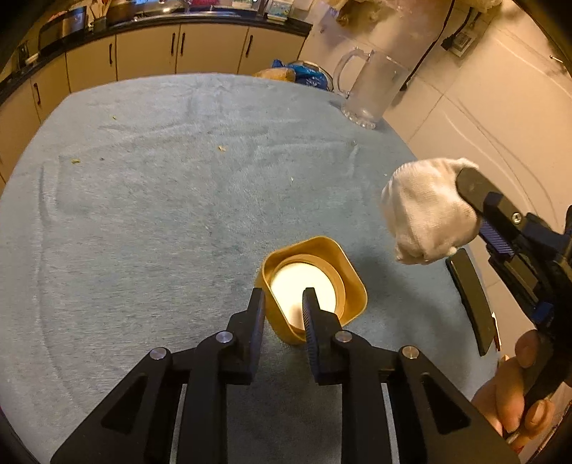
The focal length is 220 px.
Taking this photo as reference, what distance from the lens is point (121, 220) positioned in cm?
13.9

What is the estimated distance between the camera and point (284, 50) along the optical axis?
90.4cm

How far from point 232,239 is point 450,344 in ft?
0.849

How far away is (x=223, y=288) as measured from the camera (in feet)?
0.466

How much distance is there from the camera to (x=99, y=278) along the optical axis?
11.2 centimetres

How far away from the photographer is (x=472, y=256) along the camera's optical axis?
0.884 feet

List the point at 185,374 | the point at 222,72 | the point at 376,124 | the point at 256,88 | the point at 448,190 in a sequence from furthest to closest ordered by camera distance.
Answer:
the point at 222,72 → the point at 376,124 → the point at 256,88 → the point at 448,190 → the point at 185,374

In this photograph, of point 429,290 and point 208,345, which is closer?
point 208,345

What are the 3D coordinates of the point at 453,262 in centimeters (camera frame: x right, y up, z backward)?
(22.7, -3.4, -22.9)

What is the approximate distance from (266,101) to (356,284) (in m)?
0.297

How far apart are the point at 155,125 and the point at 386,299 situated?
1.020 ft

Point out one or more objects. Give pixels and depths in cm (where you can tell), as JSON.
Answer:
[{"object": "clear glass jug", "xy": [372, 89]}, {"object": "wad", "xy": [427, 211], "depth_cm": 9.0}, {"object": "black phone", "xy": [468, 300]}, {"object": "blue cloth-covered table", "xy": [150, 228], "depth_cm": 14.5}, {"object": "yellow square cup", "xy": [315, 282]}]

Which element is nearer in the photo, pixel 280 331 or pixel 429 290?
pixel 280 331

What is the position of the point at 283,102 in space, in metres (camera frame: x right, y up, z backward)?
(-0.001, 0.218, -0.306)

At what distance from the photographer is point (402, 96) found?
47.8 centimetres

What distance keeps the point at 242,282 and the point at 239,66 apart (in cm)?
129.0

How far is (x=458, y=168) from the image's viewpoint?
83 mm

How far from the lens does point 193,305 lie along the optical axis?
130 millimetres
